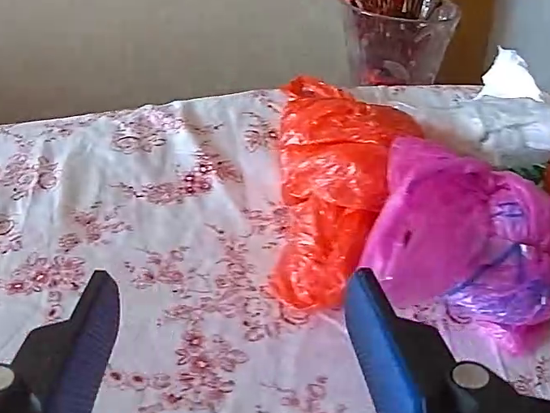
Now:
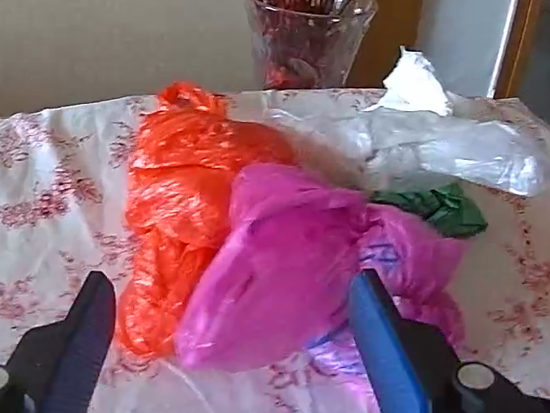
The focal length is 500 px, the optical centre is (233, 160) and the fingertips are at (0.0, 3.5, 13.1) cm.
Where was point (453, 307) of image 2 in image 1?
out of view
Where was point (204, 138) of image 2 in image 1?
[352, 118]
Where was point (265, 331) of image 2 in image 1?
[424, 276]
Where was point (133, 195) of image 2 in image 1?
[289, 168]
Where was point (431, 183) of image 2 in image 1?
[534, 159]
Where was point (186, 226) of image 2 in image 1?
[343, 192]
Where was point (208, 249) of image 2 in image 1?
[365, 211]
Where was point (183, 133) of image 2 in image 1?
[333, 114]
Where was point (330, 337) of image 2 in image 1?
[469, 283]
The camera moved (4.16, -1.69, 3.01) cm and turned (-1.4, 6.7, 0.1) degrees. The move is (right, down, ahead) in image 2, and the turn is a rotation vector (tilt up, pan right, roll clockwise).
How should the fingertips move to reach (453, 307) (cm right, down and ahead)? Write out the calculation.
Match in image 1: out of view, so can't triangulate
Depth ≈ 17.0 cm
Right of the camera ≈ 8.3 cm
Down from the camera ≈ 5.6 cm
From the fingertips = (right, down, depth) - fingertips = (8.3, 5.6, 17.0) - (0.0, 3.5, 13.1) = (8.3, 2.1, 3.9) cm
Between the fingers? no
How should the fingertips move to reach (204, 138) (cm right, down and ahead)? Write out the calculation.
Match in image 1: (352, 118)
Lens distortion: small
Without the rotation = (352, 118) rotated by (1.4, -6.7, -0.1) degrees = (292, 106)
Shift in x = 292 - 204 = 88 px
Pixels from centre = 292 - 233 = 59 px
Depth = (focal length * move right - pixels from centre * move ahead) / shift = (500 * 4.16 - 59 * 3.01) / 88 = (2080 - 177.59) / 88 = 1902.41 / 88 = 21.6 cm
Right of the camera = (x - centre x) * depth / focal length = (204 - 233) * 21.6 / 500 = -1.3 cm
Down from the camera = (y - centre y) * depth / focal length = (138 - 160) * 21.6 / 500 = -1.0 cm
From the fingertips = (right, down, depth) - fingertips = (-1.3, -1.0, 21.6) - (0.0, 3.5, 13.1) = (-1.3, -4.5, 8.5) cm
Between the fingers? no
